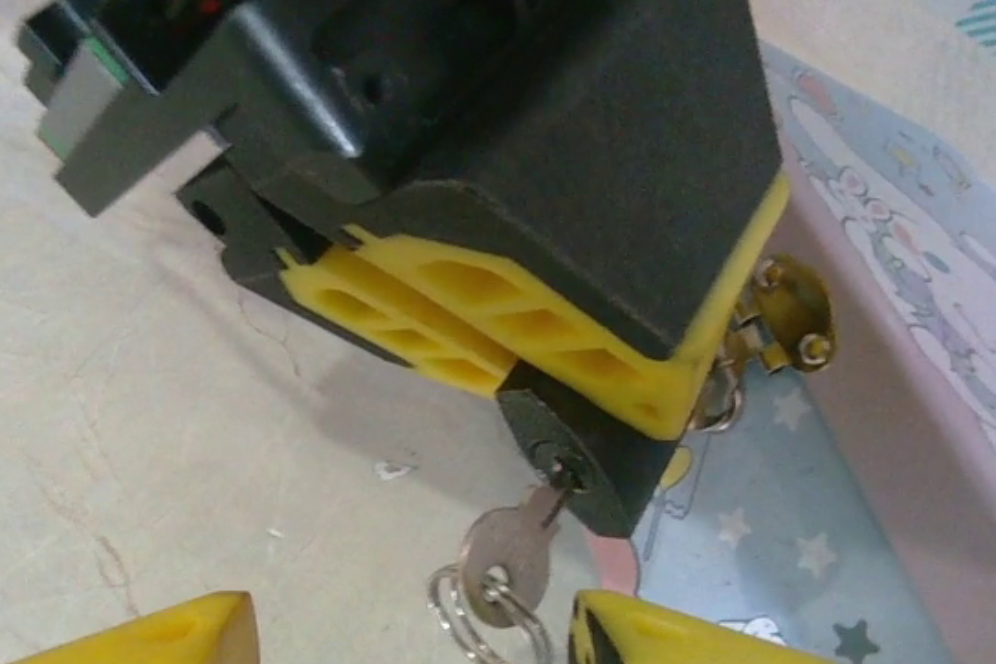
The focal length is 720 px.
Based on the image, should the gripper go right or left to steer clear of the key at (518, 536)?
left
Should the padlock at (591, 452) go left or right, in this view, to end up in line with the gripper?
left
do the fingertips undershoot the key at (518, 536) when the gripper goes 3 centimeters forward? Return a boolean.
False
